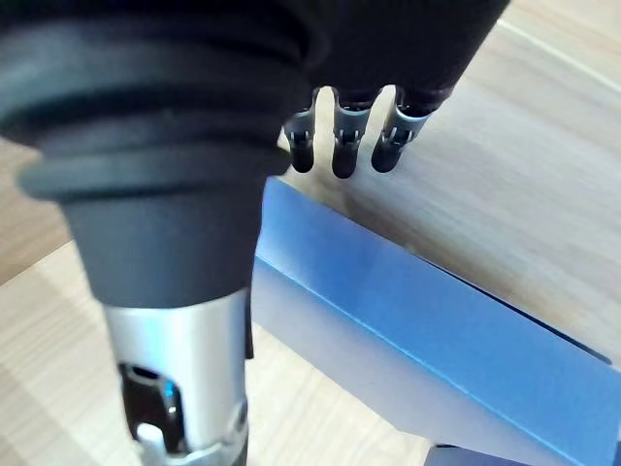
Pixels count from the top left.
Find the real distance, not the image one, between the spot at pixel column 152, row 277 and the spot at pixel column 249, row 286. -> I get 0.9 inches.
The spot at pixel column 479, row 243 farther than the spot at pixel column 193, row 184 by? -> 4.6 inches.
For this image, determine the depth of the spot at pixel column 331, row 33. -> About 2.2 inches from the camera.
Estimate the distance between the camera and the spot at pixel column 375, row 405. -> It's about 8.1 inches away.
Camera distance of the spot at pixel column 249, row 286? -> 2.8 inches.
